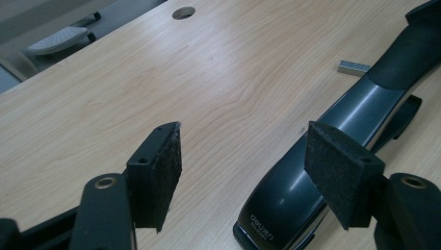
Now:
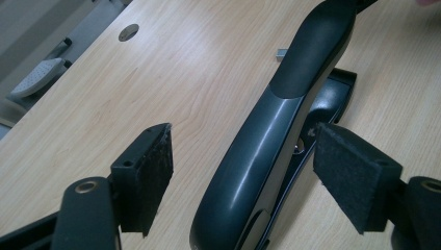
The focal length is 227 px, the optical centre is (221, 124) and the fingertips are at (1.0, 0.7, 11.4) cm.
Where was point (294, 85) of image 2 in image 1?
[397, 79]
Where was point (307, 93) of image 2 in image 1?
[408, 88]
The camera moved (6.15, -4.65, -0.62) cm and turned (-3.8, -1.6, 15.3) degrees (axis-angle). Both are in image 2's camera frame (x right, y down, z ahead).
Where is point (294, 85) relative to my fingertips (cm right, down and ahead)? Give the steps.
Same point in image 1: (397, 79)
Lens distortion: small
Corrected for the turn = (397, 79) rotated by (3.8, 1.6, -15.3) degrees = (390, 14)
Shift in x = 390 - 294 = 96 px
Pixels from centre = 390 - 221 = 169 px
Depth = (focal length * move right - pixels from centre * move ahead) / shift = (227 * 6.15 - 169 * (-0.62)) / 96 = (1396.05 - (-104.78)) / 96 = 1500.83 / 96 = 15.6 cm
Right of the camera = (x - centre x) * depth / focal length = (294 - 221) * 15.6 / 227 = 5.0 cm
Down from the camera = (y - centre y) * depth / focal length = (85 - 124) * 15.6 / 227 = -2.7 cm
From the fingertips = (right, down, depth) - fingertips = (5.0, -2.7, 15.6) - (1.0, 0.7, 11.4) = (4.0, -3.4, 4.2) cm
Between the fingers? no
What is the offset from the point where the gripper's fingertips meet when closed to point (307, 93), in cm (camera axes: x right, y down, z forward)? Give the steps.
Same point in image 1: (408, 88)
Lens distortion: small
Corrected for the turn = (408, 88) rotated by (3.8, 1.6, -15.3) degrees = (404, 20)
Shift in x = 404 - 307 = 97 px
Pixels from centre = 404 - 221 = 183 px
Depth = (focal length * move right - pixels from centre * move ahead) / shift = (227 * 6.15 - 183 * (-0.62)) / 97 = (1396.05 - (-113.46)) / 97 = 1509.51 / 97 = 15.6 cm
Right of the camera = (x - centre x) * depth / focal length = (307 - 221) * 15.6 / 227 = 5.9 cm
Down from the camera = (y - centre y) * depth / focal length = (93 - 124) * 15.6 / 227 = -2.1 cm
From the fingertips = (right, down, depth) - fingertips = (5.9, -2.1, 15.6) - (1.0, 0.7, 11.4) = (4.9, -2.8, 4.2) cm
Between the fingers? no
